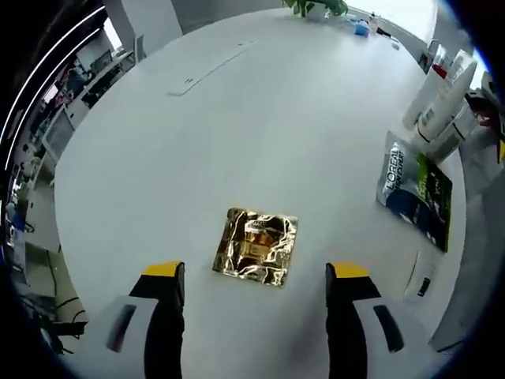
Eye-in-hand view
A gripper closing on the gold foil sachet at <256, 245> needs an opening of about 6.5 centimeters.
